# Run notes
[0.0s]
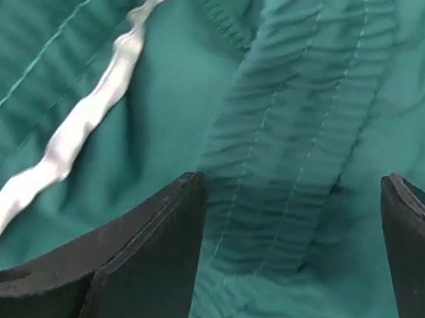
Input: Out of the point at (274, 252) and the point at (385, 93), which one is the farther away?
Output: The point at (274, 252).
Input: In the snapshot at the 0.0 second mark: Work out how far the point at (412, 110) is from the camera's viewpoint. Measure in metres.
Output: 0.146 metres.
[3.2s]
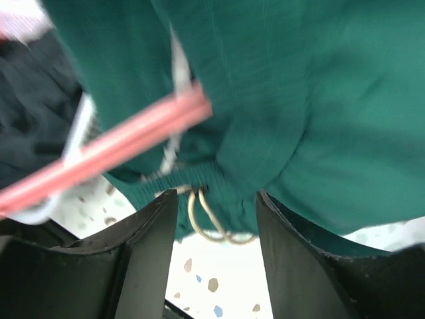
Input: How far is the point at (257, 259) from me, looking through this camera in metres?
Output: 0.328 metres.
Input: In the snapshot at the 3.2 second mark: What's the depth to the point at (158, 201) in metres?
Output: 0.120 metres.
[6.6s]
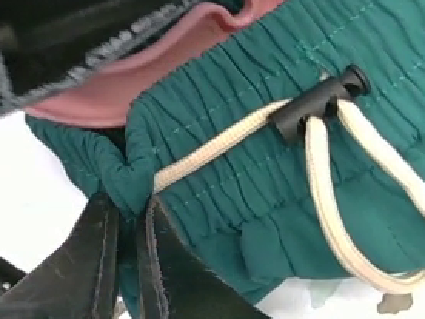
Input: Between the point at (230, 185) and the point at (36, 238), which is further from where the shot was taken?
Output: The point at (36, 238).
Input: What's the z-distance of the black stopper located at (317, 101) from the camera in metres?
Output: 0.148 metres.
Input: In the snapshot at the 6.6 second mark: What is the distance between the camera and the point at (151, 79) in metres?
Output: 0.153 metres.
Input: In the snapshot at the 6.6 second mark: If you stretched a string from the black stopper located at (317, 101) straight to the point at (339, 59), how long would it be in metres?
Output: 0.014 metres.
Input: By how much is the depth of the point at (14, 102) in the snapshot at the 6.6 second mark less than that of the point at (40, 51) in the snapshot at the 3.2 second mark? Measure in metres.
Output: 0.255 metres.
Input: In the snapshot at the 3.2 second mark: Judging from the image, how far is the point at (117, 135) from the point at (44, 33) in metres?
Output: 0.306 metres.
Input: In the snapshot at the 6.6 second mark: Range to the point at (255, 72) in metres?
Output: 0.153 metres.
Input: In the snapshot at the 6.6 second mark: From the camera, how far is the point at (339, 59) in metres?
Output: 0.155 metres.
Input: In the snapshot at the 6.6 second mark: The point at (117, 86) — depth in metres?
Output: 0.150 metres.
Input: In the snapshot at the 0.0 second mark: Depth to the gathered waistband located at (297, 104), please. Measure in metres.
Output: 0.136 metres.
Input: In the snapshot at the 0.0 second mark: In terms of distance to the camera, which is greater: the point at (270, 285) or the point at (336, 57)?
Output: The point at (270, 285).
